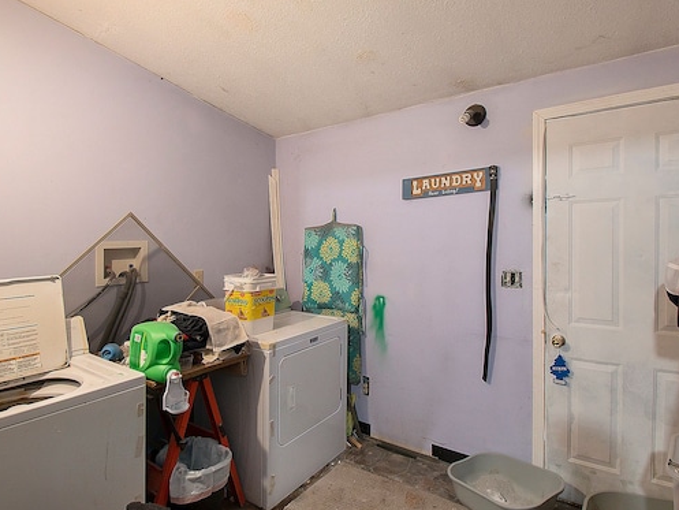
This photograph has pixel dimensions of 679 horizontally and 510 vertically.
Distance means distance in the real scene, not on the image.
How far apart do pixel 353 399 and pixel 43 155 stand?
2357 mm

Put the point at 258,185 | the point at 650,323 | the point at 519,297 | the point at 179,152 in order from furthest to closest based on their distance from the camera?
1. the point at 258,185
2. the point at 179,152
3. the point at 519,297
4. the point at 650,323

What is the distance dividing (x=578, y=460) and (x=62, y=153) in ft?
10.4

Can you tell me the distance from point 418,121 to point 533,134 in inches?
28.4

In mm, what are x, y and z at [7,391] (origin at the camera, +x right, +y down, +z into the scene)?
(-1339, 551, 1590)

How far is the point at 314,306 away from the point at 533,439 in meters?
1.65

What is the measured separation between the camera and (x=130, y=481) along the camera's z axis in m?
1.51

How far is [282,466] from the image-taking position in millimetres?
2091

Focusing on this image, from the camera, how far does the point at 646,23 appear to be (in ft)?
5.02

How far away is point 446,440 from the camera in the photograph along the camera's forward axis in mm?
2400

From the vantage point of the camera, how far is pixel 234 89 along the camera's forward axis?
2.46m

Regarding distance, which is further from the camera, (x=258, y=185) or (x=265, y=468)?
(x=258, y=185)

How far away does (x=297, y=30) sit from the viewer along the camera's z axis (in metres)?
1.86

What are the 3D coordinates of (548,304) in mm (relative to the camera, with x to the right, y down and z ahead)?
(1156, 269, 2010)

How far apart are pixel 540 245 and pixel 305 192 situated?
1.76 m

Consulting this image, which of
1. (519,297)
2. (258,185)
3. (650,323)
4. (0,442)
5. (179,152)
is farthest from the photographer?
(258,185)

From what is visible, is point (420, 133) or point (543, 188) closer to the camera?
point (543, 188)

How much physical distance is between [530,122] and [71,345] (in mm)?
2626

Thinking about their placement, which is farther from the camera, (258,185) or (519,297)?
(258,185)

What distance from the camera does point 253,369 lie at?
2059mm

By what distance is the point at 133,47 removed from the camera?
2.13 m

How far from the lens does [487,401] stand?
2.23 metres

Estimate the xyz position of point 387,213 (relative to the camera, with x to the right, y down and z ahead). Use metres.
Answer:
(0.34, -0.29, 2.59)
